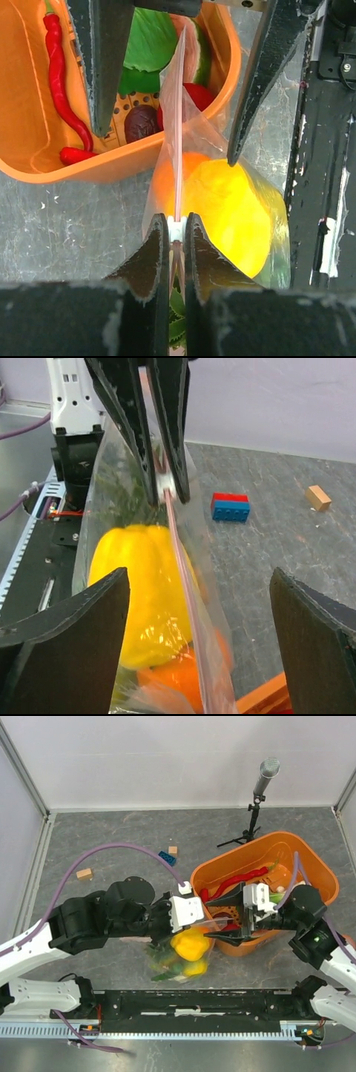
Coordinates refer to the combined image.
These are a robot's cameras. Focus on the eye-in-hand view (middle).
(1) Before the grasp: does the red-and-blue brick at pixel x=230, y=505 fit within a 20 centimeters grip aperture? Return a boolean.
Solution: True
(2) Estimate the real-world distance between the zipper at pixel x=179, y=553 and the red-and-blue brick at pixel x=230, y=505.
Solution: About 42.6 centimeters.
(3) Give me the range from the camera to the red-and-blue brick at pixel x=230, y=505.
Solution: About 56.7 centimeters.
(4) Find the distance between the zipper at pixel x=179, y=553 and the camera.
Solution: About 15.0 centimeters.
